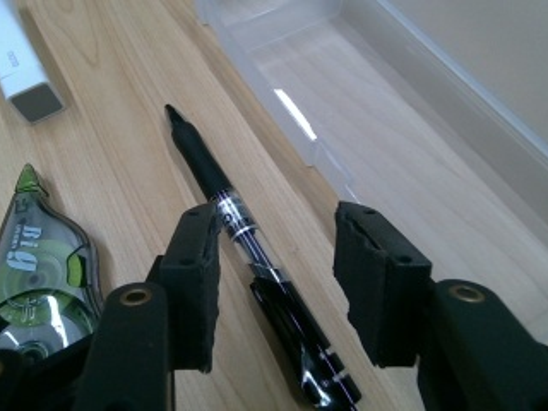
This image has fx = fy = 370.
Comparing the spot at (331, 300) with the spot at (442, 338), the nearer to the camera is the spot at (442, 338).
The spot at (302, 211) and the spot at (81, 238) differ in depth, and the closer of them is the spot at (81, 238).
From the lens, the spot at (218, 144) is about 166 mm away.
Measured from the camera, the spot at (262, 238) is 144 mm away.
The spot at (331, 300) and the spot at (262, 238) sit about 34 mm from each other.
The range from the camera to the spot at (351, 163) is 164 mm.
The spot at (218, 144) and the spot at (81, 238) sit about 69 mm from each other.
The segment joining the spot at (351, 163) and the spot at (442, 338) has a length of 108 mm.
